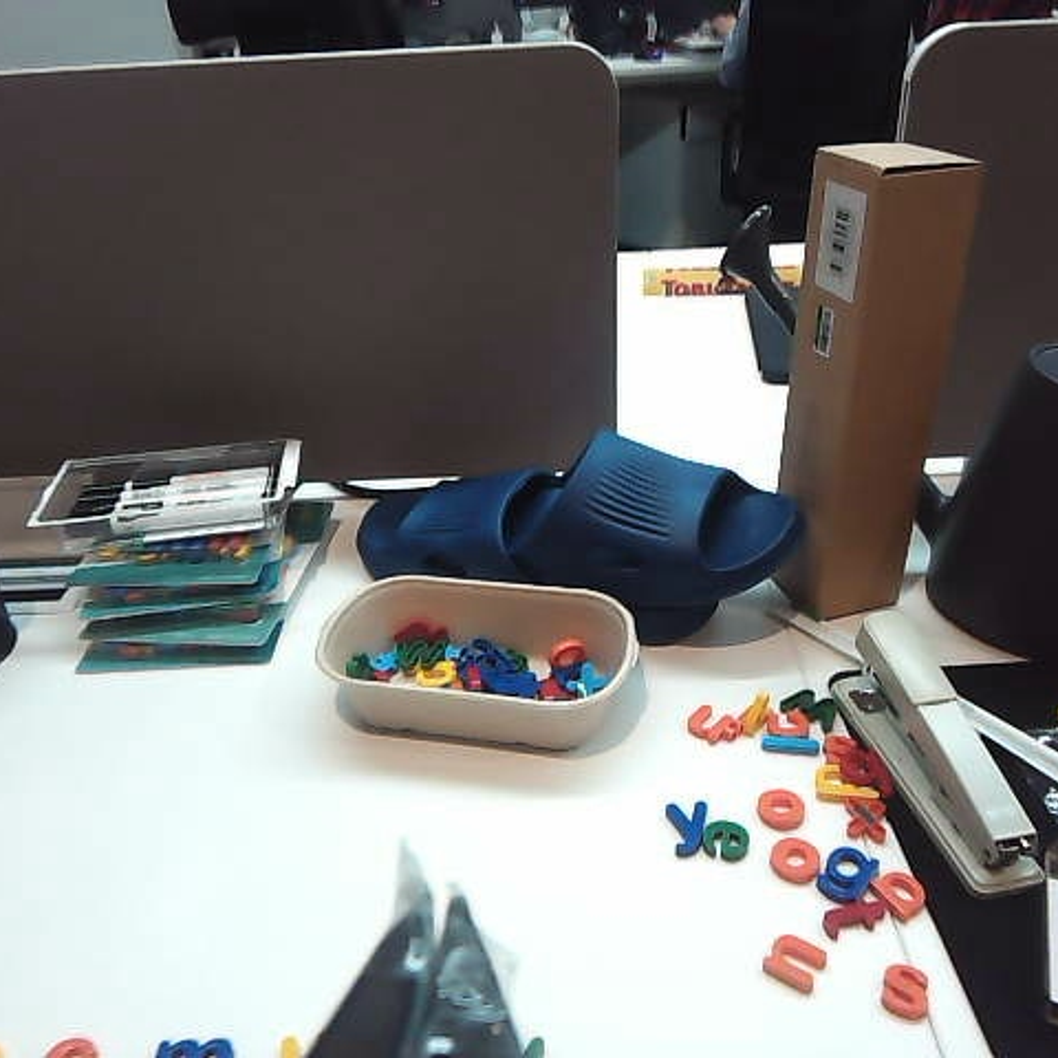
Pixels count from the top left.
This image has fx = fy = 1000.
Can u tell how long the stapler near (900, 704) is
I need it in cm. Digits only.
15.0
